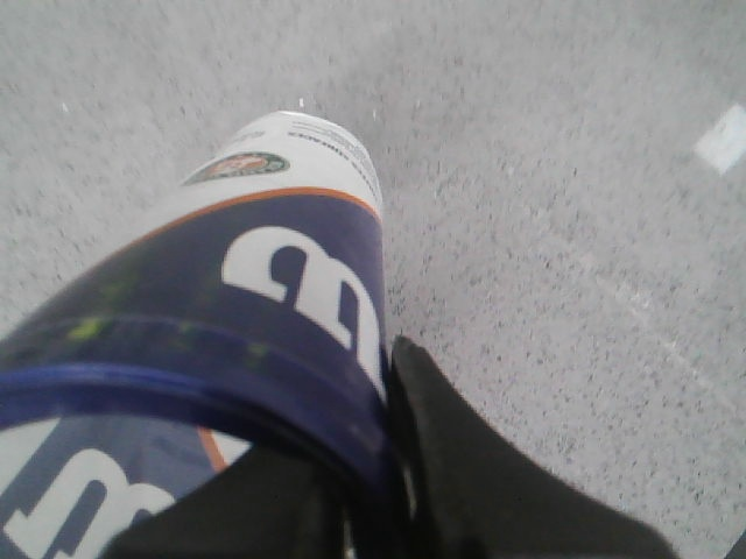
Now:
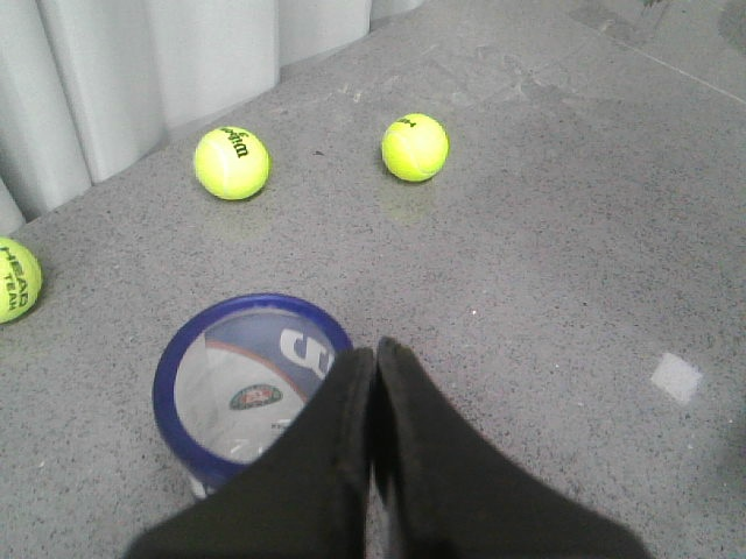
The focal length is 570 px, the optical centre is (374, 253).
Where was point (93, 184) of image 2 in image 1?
out of view
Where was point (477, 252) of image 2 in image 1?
out of view
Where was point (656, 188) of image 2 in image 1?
out of view
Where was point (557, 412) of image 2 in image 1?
[681, 104]
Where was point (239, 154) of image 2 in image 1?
out of view
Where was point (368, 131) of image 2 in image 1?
out of view
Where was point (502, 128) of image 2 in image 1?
out of view
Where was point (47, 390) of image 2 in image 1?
[60, 20]
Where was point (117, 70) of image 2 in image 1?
out of view
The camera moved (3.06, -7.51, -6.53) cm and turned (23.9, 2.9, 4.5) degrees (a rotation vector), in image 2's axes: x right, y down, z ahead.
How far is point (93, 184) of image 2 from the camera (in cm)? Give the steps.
Match in image 1: out of view, so can't triangulate
Depth: about 54.3 cm
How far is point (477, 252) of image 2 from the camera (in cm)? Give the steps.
Match in image 1: out of view, so can't triangulate
Depth: about 54.4 cm
